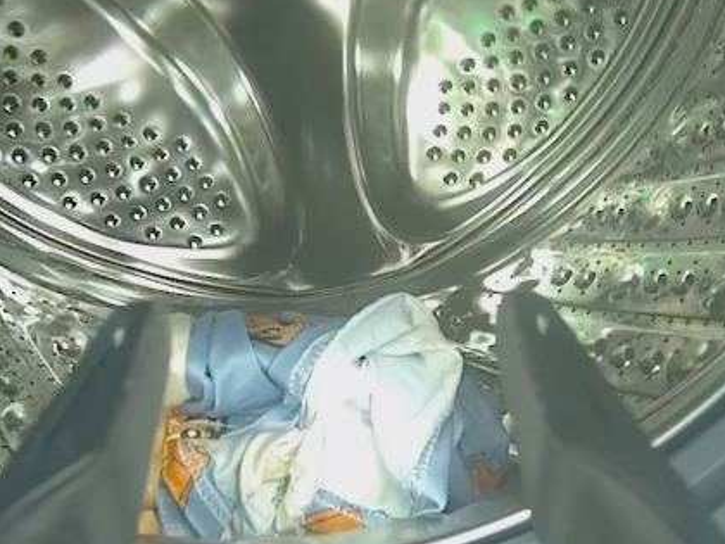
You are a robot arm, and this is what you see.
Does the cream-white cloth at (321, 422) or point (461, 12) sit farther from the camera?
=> Point (461, 12).
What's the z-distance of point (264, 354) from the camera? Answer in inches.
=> 11.9 inches.
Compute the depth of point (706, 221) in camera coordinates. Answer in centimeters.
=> 41.1 centimeters.
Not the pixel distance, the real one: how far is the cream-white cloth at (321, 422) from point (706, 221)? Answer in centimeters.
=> 22.6 centimeters.
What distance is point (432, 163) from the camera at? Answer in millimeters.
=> 498 millimeters.
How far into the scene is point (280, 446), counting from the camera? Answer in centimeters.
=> 30.0 centimeters.
